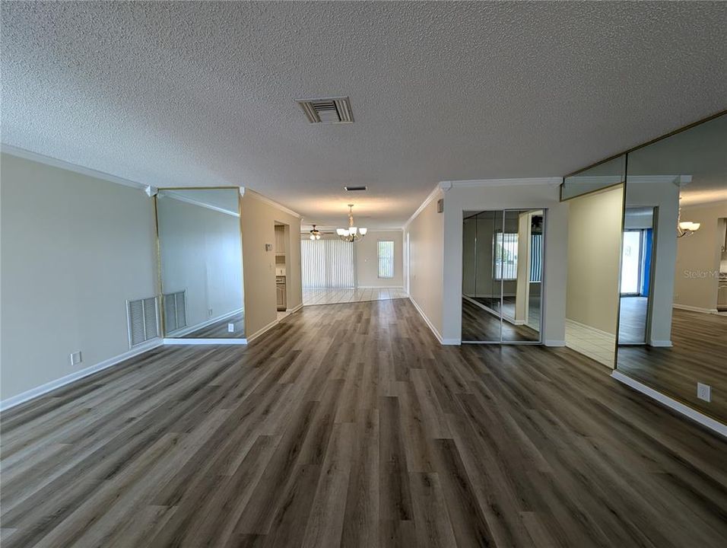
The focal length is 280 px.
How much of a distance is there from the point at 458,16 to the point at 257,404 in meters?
3.48

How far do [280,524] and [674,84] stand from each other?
12.6 feet

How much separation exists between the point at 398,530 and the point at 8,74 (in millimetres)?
3685

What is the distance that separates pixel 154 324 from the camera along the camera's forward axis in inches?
193

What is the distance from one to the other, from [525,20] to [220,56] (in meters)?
1.70

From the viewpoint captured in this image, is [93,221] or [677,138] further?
[93,221]

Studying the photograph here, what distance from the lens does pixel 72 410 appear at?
2.84 meters

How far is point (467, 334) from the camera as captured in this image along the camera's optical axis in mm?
5145

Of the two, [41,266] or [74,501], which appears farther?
[41,266]

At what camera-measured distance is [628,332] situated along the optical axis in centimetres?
361

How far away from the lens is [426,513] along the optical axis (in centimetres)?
163

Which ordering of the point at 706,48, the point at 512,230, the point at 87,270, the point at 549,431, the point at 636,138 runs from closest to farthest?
the point at 706,48, the point at 549,431, the point at 636,138, the point at 87,270, the point at 512,230

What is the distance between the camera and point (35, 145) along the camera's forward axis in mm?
2947

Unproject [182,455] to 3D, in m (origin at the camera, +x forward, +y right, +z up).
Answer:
(2.16, -1.43, -1.43)

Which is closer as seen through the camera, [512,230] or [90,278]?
[90,278]

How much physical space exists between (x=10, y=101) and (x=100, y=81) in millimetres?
951

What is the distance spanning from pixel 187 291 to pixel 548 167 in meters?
6.56

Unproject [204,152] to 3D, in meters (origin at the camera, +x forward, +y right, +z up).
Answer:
(3.20, -1.84, 1.41)

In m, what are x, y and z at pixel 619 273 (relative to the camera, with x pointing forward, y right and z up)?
(3.57, 3.32, 0.00)

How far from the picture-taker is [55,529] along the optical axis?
157 centimetres

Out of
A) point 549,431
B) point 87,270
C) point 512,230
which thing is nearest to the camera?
point 549,431

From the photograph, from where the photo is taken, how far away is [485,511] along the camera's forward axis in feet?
5.39

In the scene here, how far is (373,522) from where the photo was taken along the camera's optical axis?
1582 mm
